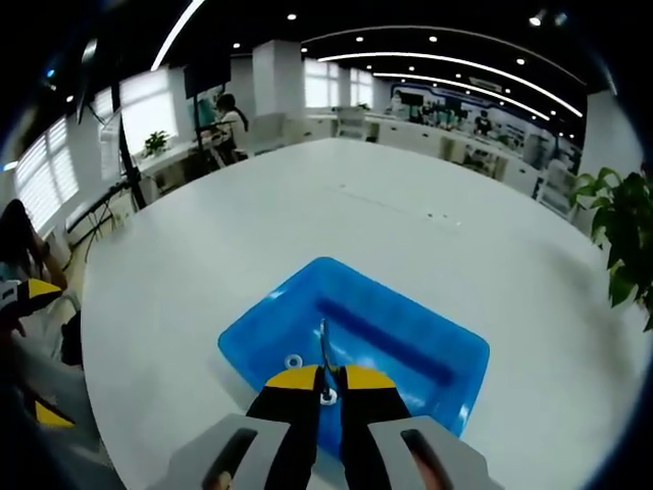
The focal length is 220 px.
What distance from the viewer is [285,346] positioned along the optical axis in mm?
181

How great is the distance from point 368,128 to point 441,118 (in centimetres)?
287.5

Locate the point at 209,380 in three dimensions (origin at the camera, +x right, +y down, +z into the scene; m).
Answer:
(-0.108, 0.108, 0.153)

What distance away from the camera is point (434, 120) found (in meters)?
3.864

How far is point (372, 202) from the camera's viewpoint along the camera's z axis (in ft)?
1.308

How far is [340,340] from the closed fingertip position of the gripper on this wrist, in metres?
0.063

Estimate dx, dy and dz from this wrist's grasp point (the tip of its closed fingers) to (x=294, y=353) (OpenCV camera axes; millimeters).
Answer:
(-35, 20, 51)

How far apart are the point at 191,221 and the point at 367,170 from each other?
45.5 cm

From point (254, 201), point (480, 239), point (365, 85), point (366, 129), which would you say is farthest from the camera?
point (365, 85)

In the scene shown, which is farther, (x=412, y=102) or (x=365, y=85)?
(x=365, y=85)

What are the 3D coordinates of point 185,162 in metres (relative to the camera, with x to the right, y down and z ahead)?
(-1.738, -1.187, 1.987)

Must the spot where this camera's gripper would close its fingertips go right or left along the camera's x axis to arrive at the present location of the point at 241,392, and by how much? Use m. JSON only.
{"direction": "left", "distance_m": 0.079}

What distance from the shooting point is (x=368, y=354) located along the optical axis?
17.5cm

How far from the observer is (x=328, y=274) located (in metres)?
0.194

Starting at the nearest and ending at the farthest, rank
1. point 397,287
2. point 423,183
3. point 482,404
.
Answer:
point 482,404 → point 397,287 → point 423,183

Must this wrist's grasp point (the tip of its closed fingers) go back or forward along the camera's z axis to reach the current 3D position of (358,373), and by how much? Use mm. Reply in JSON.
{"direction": "back", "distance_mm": 37}

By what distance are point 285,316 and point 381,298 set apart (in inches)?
3.30

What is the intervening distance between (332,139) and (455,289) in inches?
38.81

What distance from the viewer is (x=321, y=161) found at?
619 mm

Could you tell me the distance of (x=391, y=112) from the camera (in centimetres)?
433.9

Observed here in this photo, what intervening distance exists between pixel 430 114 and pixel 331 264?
556.2 centimetres

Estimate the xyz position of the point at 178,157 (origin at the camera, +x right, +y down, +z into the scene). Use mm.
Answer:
(-1330, -910, 1397)

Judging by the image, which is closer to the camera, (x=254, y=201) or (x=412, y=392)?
(x=412, y=392)

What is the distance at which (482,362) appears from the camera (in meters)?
0.112

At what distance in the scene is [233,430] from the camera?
4.4cm

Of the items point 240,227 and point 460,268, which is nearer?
point 460,268

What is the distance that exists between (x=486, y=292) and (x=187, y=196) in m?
0.677
